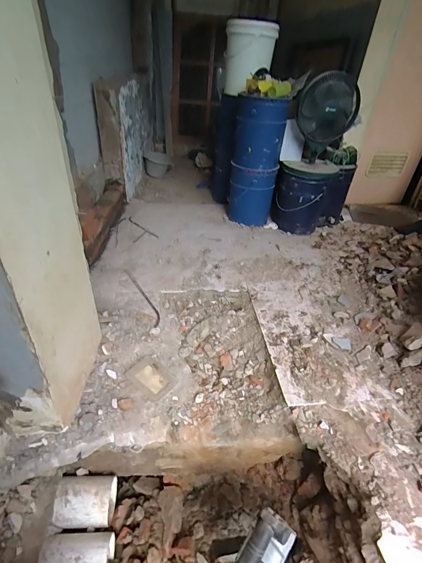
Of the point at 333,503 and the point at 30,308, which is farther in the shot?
the point at 333,503

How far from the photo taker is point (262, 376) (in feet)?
3.79

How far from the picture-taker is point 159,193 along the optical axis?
2.59 meters

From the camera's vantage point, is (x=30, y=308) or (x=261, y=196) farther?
(x=261, y=196)

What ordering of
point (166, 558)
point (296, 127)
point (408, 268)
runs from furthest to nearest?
point (296, 127) > point (408, 268) > point (166, 558)

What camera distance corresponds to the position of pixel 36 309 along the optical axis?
688mm

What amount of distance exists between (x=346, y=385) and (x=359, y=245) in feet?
3.76

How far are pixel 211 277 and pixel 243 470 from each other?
2.731ft

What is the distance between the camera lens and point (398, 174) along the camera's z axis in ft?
8.12

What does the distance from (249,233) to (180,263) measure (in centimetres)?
53.8

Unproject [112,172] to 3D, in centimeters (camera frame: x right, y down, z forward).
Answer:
(-64.4, -71.5, 207.4)

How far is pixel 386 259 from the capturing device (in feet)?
5.72

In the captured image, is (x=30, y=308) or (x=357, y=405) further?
(x=357, y=405)

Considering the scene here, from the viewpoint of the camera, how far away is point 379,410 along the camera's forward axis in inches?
39.76

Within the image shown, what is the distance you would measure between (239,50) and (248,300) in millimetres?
1358

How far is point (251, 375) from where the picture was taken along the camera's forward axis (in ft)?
3.86

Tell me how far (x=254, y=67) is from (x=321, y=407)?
183.3cm

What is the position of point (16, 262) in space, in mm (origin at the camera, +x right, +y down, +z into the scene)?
(-375, -37, 609)

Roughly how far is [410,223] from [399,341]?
4.434ft

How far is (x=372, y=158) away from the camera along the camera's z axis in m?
2.31

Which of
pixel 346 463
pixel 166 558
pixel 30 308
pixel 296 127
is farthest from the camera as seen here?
pixel 296 127

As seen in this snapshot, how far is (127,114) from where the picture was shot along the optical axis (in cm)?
202.0

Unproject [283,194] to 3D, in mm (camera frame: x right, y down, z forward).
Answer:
(431, -520, 1883)
